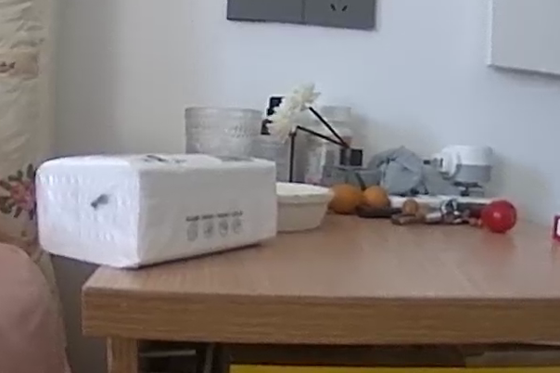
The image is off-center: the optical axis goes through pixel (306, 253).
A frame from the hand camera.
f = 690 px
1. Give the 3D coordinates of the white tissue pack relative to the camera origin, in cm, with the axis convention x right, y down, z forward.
(-7.3, -1.7, 36.4)
